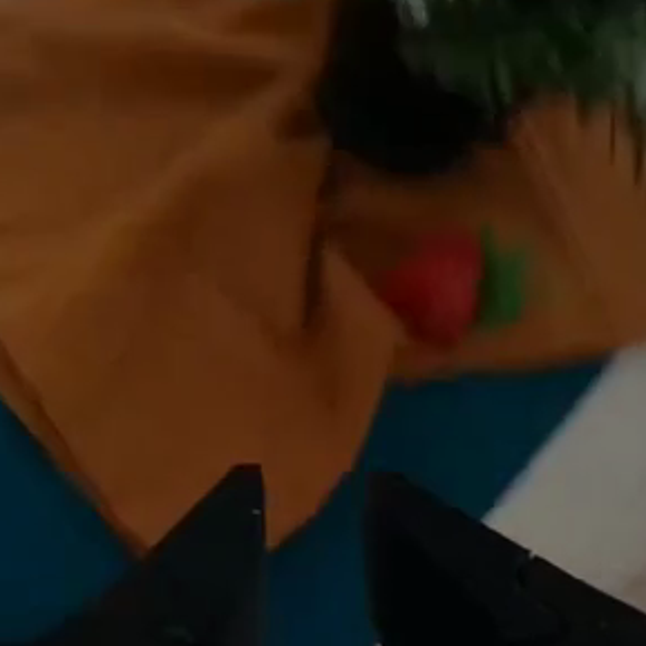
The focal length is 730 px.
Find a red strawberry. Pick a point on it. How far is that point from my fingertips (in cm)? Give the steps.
Where the fingertips would meet: at (315, 507), depth ≈ 11.0 cm
Red strawberry: at (430, 285), depth ≈ 22.3 cm
Forward = object depth - fingertip depth = 22.3 - 11.0 = 11.3 cm
Right of the fingertips ≈ 4.6 cm
Down from the fingertips ≈ -4.9 cm
Total distance = sqrt(forward^2 + right^2 + down^2) = sqrt(11.3^2 + 4.6^2 + (-4.9)^2) = 13.1 cm
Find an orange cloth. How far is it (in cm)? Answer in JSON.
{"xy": [97, 139], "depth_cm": 24.0}
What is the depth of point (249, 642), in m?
0.08
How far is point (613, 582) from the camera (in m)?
0.23
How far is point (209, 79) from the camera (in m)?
0.26
